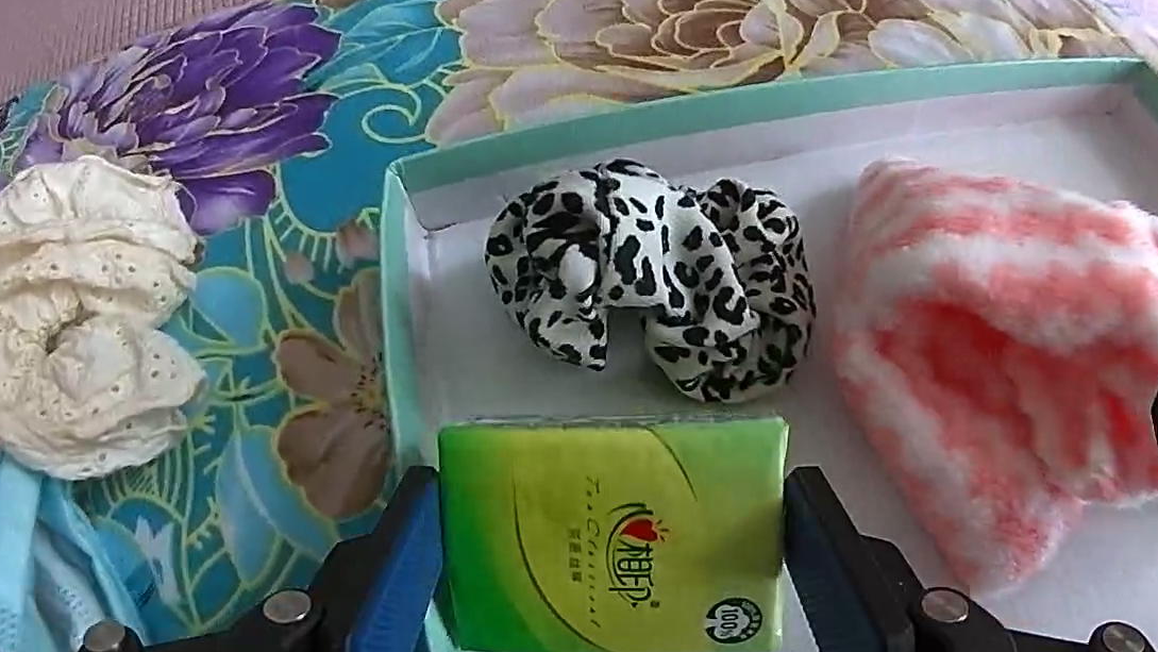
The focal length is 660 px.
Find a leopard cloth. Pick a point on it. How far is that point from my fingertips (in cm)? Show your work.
Where the fingertips would meet: at (608, 484), depth ≈ 13.1 cm
Leopard cloth: at (709, 265), depth ≈ 13.9 cm
Forward = object depth − fingertip depth = 13.9 − 13.1 = 0.8 cm
Right of the fingertips ≈ 2.2 cm
Down from the fingertips ≈ -4.5 cm
Total distance = √(forward² + right² + down²) = √(0.8² + 2.2² + (-4.5)²) = 5.1 cm
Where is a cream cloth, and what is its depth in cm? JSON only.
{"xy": [60, 332], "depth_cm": 12.8}
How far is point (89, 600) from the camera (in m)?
0.12
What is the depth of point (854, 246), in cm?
14.7
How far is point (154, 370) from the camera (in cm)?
13.1
